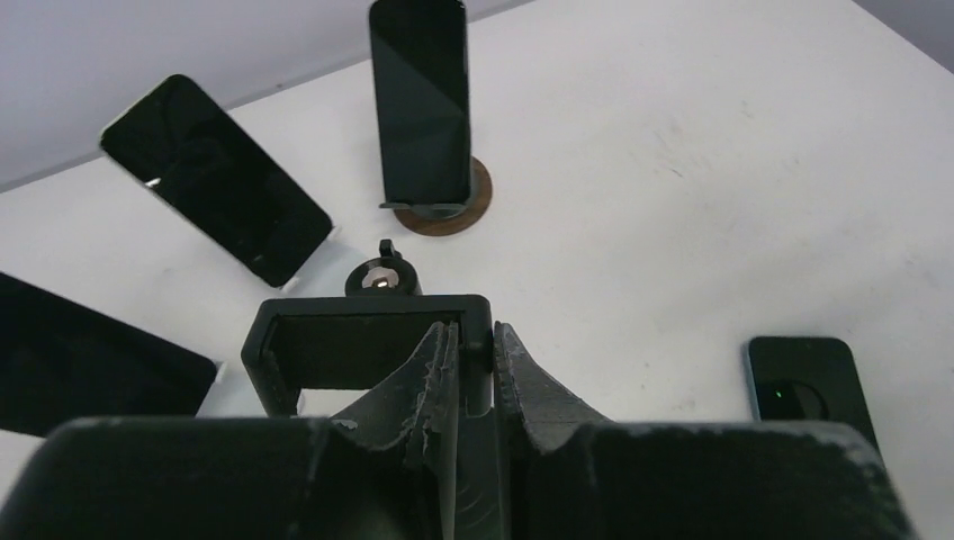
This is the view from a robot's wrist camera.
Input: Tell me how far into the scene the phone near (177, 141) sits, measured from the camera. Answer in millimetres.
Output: Approx. 299 millimetres.
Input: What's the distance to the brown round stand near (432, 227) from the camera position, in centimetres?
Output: Approx. 42.5 centimetres.
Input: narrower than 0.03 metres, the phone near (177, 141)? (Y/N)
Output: N.
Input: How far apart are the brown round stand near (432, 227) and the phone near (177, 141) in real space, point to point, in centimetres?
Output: Approx. 19.7 centimetres.
